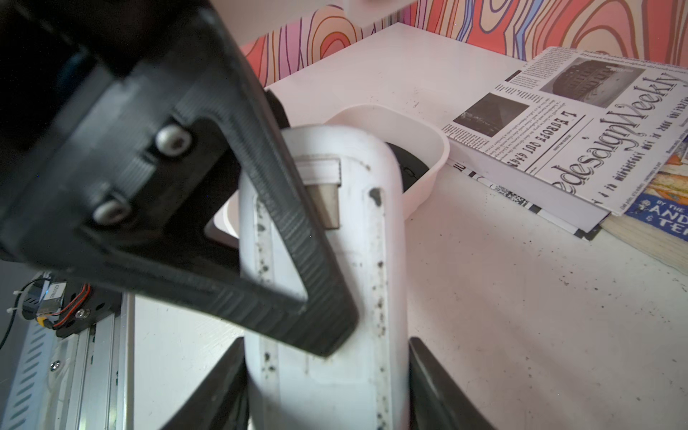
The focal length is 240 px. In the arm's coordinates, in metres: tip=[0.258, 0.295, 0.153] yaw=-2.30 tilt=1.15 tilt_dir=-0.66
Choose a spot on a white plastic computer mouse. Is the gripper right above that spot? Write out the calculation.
White plastic computer mouse: pixel (364, 259)
Going straight down, the gripper lands at: (334, 351)
Gap right in the picture ≈ 0.014 m
Gap up in the picture ≈ 0.014 m
Picture right, in the arm's axes = (cos(yaw), sin(yaw)) = (cos(-2.30), sin(-2.30)) = (-0.666, -0.746)
Picture up, in the arm's axes = (-sin(yaw), cos(yaw)) = (0.746, -0.666)
Move = gap right · picture right + gap up · picture up = 0.014 · (-0.666, -0.746) + 0.014 · (0.746, -0.666) = (0.001, -0.020) m
New position = tip + move = (0.258, 0.295) + (0.001, -0.020) = (0.259, 0.275) m
Distance to move = √(0.001² + (-0.020)²) = 0.02002 m
Lined up (within 0.02 m)? 0.02002 ≥ 0.02, so no
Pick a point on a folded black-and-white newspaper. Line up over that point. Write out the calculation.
Folded black-and-white newspaper: pixel (558, 122)
Going straight down, the gripper lands at: (334, 351)
Gap right in the picture ≈ 0.251 m
Gap up in the picture ≈ 0.237 m
Picture right, in the arm's axes = (cos(yaw), sin(yaw)) = (cos(-2.30), sin(-2.30)) = (-0.666, -0.746)
Picture up, in the arm's axes = (-sin(yaw), cos(yaw)) = (0.746, -0.666)
Move = gap right · picture right + gap up · picture up = 0.251 · (-0.666, -0.746) + 0.237 · (0.746, -0.666) = (0.010, -0.345) m
New position = tip + move = (0.258, 0.295) + (0.010, -0.345) = (0.268, -0.050) m
Distance to move = √(0.010² + (-0.345)²) = 0.345 m
Lined up to begin with (within 0.02 m)? 0.345 ≥ 0.02, so no
